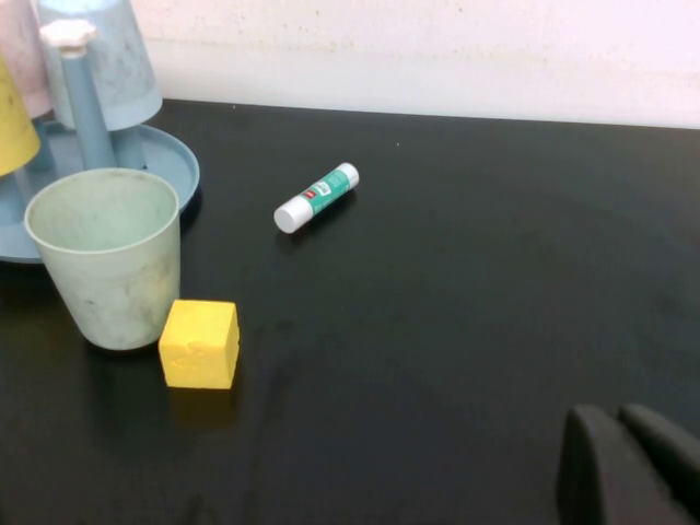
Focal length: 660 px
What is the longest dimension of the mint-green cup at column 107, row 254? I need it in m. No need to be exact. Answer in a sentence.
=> The actual length of the mint-green cup at column 107, row 254 is close to 0.11 m.
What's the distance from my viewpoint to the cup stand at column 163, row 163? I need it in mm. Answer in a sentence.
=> The estimated depth of the cup stand at column 163, row 163 from the camera is 539 mm.
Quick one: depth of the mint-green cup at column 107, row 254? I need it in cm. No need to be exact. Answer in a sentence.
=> The mint-green cup at column 107, row 254 lies at roughly 34 cm from the camera.
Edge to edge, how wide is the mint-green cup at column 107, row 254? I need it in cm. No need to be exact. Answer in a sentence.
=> The real width of the mint-green cup at column 107, row 254 is roughly 7 cm.
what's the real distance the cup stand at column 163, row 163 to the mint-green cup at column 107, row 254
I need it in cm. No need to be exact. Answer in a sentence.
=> Measured point to point, the cup stand at column 163, row 163 and the mint-green cup at column 107, row 254 are 22 cm apart.
